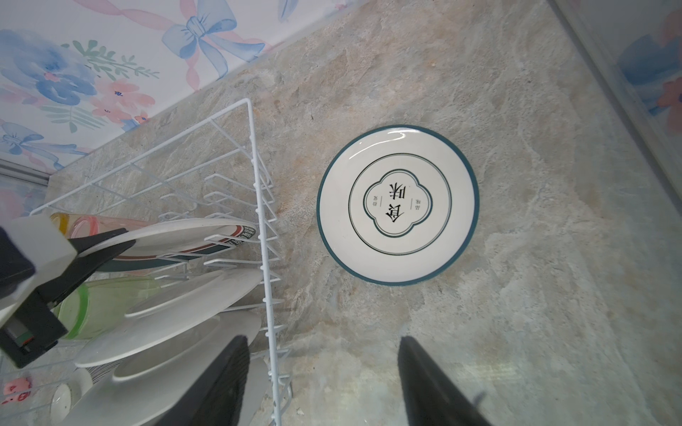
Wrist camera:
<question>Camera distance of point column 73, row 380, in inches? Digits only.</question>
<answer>12.3</answer>
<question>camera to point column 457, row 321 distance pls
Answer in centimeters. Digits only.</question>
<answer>23.9</answer>
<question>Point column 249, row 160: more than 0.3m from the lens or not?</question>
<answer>Yes</answer>
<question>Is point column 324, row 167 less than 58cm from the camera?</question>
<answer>Yes</answer>
